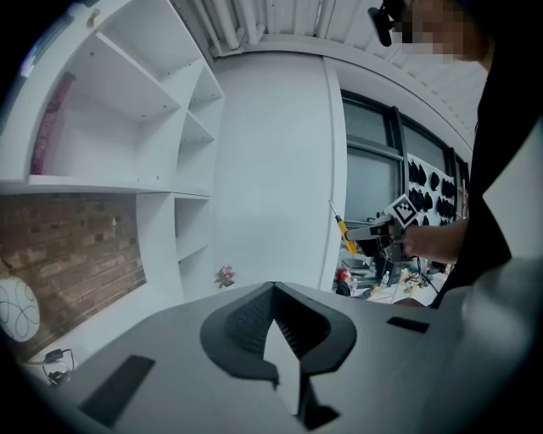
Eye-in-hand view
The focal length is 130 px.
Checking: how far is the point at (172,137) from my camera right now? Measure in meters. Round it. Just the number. 0.35
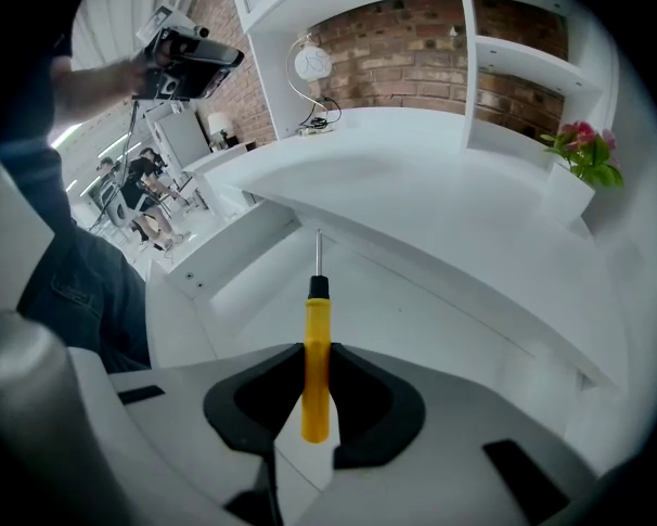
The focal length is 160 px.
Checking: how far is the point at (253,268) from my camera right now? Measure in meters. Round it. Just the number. 0.31
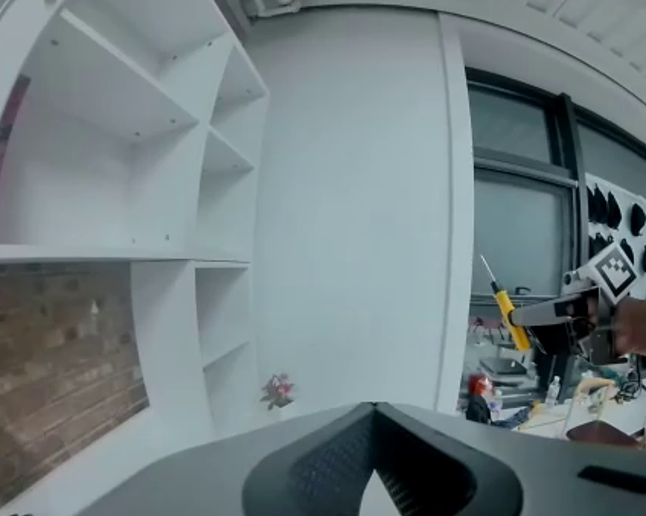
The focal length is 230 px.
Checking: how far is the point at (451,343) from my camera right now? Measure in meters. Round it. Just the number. 0.82
